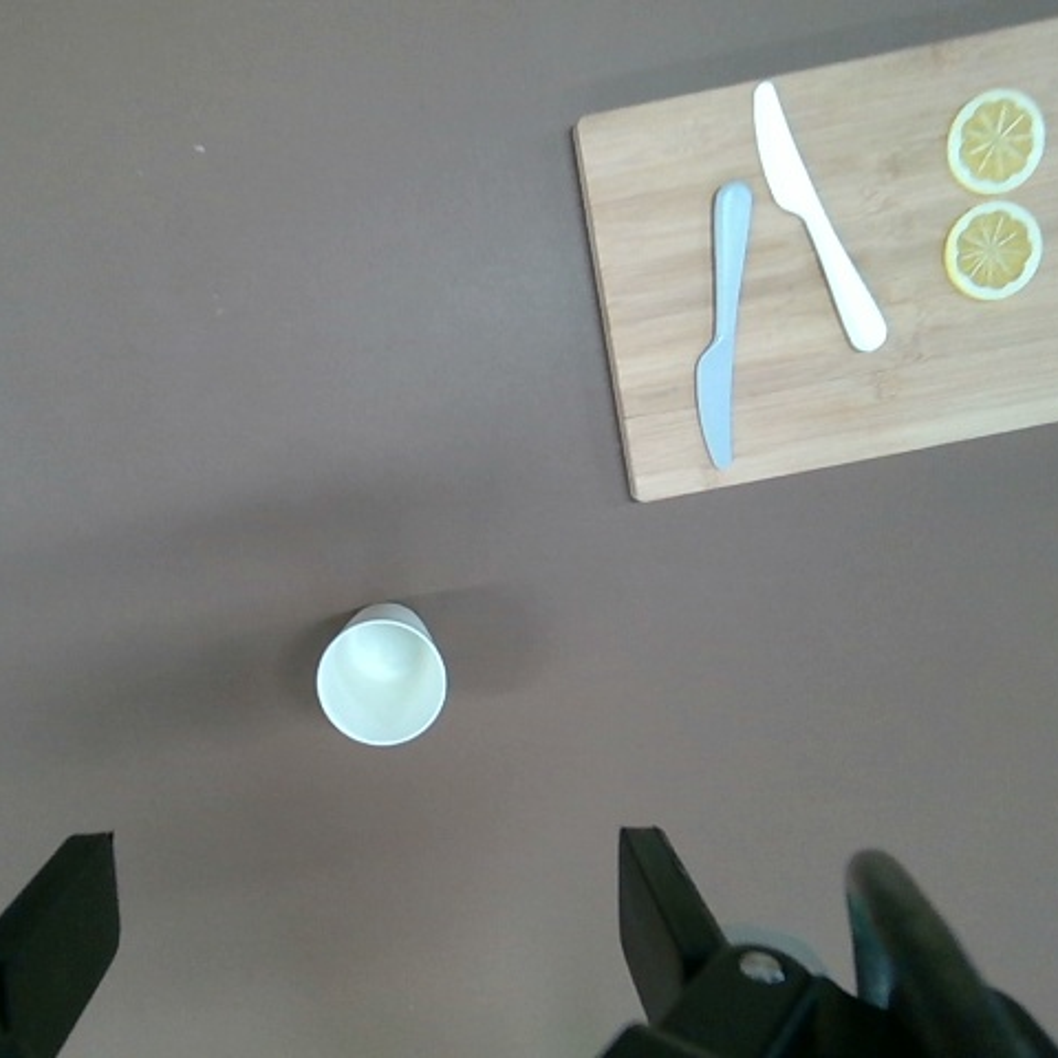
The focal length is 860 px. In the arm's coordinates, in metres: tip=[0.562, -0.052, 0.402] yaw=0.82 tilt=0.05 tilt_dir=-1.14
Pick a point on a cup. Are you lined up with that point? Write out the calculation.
Cup: at (382, 677)
Spot straight below the gripper: (413, 522)
Gap right in the image ~ -0.021 m
Gap up in the image ~ -0.103 m
Image right, in the arm's axes = (cos(yaw), sin(yaw)) = (cos(0.82), sin(0.82)) = (0.682, 0.731)
Image up, in the arm's axes = (-sin(yaw), cos(yaw)) = (-0.731, 0.682)
Move = gap right * image right + gap up * image up = -0.021 * (0.682, 0.731) + (-0.103) * (-0.731, 0.682) = (0.061, -0.086) m
New position = tip + move = (0.562, -0.052) + (0.061, -0.086) = (0.623, -0.138) m
Length of the move = sqrt(0.061**2 + (-0.086)**2) = 0.105 m
Lined up (within 0.02 m)? 0.105 >= 0.02, so no
